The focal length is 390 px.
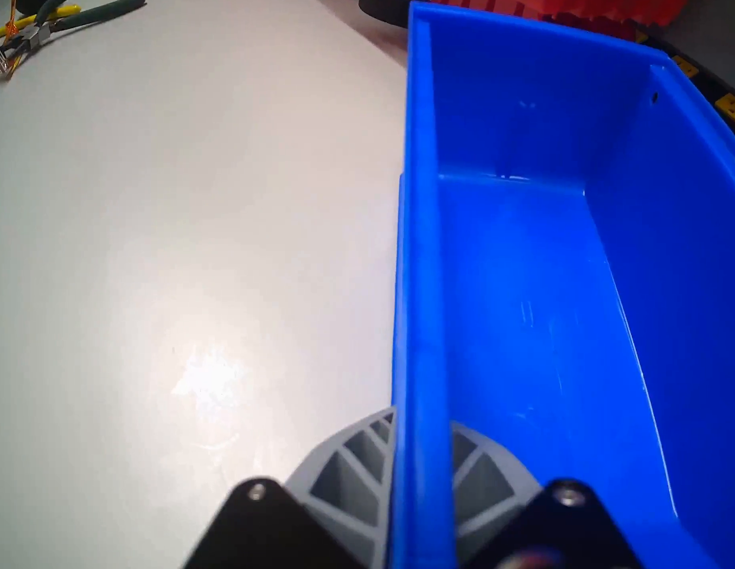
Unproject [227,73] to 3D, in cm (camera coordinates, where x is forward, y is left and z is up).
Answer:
(25.4, 9.4, 13.9)

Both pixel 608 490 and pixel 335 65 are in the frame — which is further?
pixel 335 65

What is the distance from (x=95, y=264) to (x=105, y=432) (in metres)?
0.07

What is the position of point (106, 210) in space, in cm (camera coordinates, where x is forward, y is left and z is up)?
(16.8, 11.5, 3.3)

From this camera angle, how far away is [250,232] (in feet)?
0.55

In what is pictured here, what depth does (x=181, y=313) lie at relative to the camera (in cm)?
14.1

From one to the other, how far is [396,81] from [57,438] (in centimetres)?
27.7

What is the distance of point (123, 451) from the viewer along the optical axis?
0.11 meters

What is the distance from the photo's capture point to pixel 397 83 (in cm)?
27.0

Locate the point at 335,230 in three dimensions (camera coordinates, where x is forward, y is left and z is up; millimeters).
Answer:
(174, 15, 24)

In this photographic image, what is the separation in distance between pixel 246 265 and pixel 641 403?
16.9 centimetres

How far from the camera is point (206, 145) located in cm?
20.2

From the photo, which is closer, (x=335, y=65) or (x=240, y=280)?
(x=240, y=280)

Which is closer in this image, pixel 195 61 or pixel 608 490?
pixel 608 490

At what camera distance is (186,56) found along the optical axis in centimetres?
26.6

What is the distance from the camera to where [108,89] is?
0.23 m

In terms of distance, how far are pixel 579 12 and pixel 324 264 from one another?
0.581 ft

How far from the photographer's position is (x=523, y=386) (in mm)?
143

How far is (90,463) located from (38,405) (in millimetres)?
30

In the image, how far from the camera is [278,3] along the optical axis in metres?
0.35

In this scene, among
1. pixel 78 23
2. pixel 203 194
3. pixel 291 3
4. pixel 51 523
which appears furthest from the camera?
pixel 291 3

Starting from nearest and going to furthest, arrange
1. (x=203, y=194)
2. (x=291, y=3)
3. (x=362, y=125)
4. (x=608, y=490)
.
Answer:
1. (x=608, y=490)
2. (x=203, y=194)
3. (x=362, y=125)
4. (x=291, y=3)
